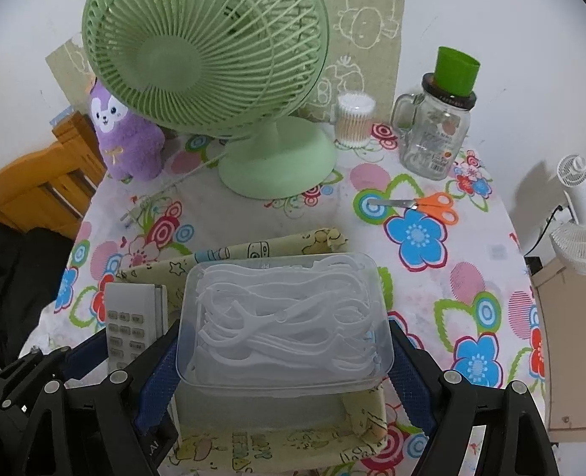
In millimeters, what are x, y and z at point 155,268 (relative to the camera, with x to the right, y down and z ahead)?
(-110, 23, 187)

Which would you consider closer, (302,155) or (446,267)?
(446,267)

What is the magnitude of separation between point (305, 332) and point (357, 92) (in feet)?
1.19

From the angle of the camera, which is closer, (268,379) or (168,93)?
(268,379)

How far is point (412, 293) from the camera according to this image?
25.7 cm

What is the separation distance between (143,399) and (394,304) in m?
0.25

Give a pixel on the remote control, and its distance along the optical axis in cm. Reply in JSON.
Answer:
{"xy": [132, 319], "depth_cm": 13.2}

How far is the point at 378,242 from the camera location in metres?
0.29

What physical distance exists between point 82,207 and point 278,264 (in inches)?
28.58

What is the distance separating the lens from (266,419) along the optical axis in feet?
0.63

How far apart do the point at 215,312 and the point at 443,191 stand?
35.0 centimetres

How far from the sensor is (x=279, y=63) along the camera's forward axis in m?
0.15

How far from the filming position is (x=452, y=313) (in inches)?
9.44

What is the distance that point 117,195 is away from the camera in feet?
1.25

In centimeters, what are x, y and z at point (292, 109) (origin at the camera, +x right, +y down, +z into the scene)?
(0.0, -11.4, 21.0)

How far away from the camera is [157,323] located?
134 mm

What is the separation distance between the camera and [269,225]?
31.7cm

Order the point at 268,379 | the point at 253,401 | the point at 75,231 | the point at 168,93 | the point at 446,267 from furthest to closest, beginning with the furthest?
the point at 75,231 → the point at 446,267 → the point at 253,401 → the point at 168,93 → the point at 268,379
